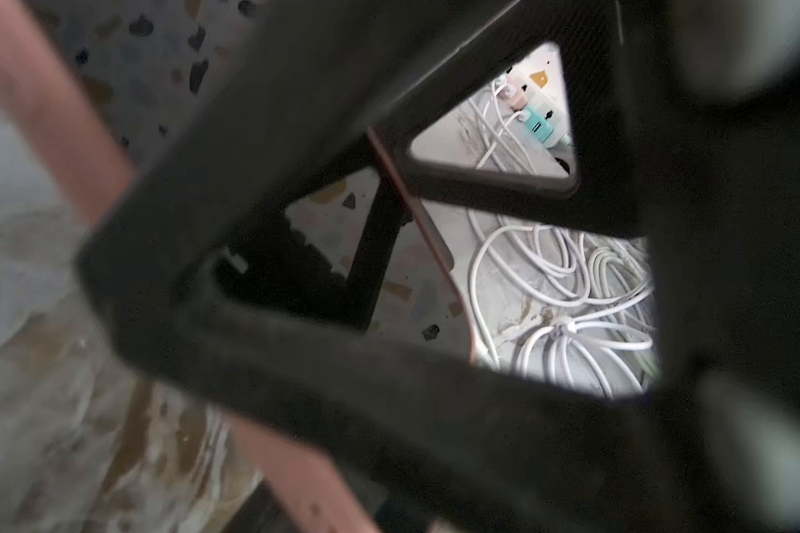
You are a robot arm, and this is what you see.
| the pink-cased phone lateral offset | left 1.6 centimeters |
